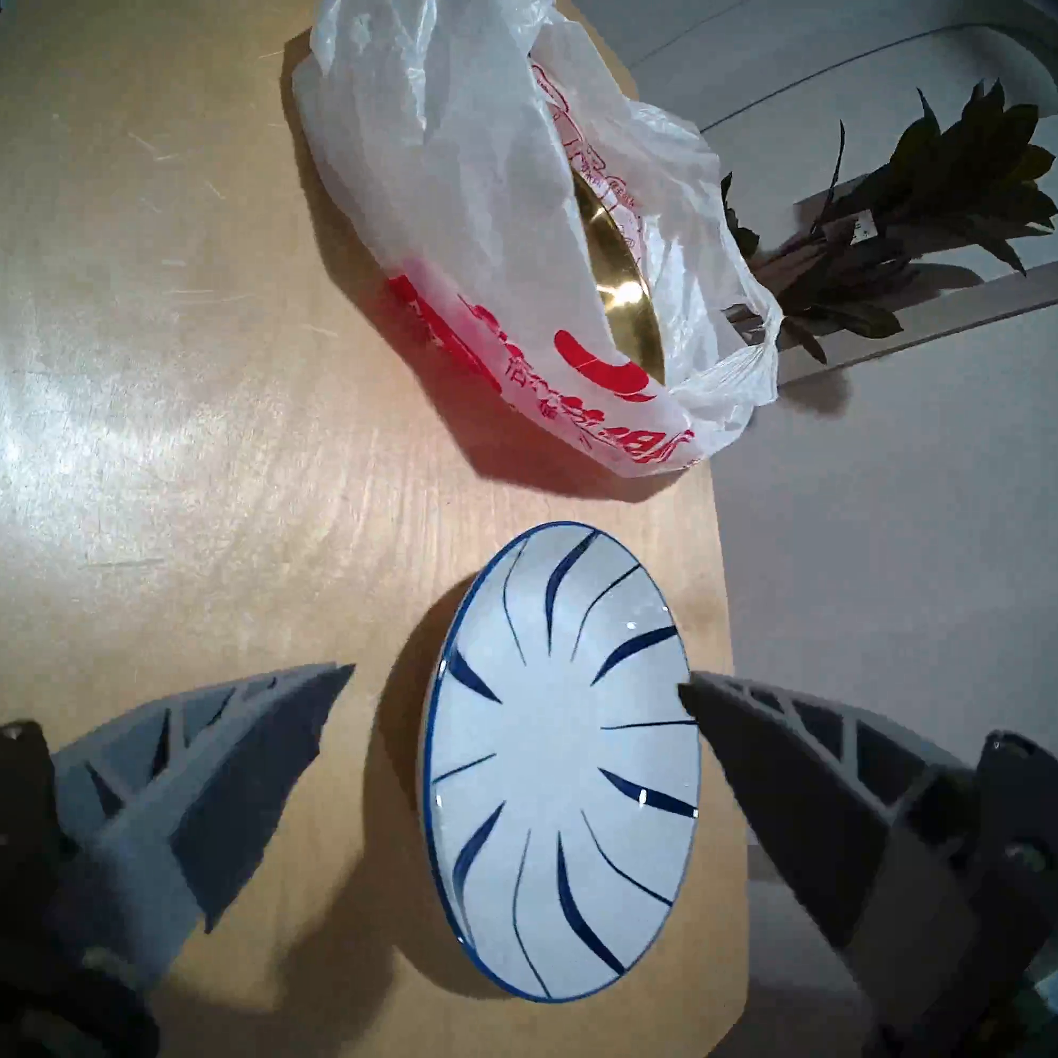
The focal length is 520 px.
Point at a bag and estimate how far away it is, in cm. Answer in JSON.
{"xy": [451, 115], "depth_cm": 17.8}
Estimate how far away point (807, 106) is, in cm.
162.8
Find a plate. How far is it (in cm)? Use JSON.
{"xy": [560, 744], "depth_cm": 25.6}
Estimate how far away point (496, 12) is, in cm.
16.6
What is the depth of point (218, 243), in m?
0.177
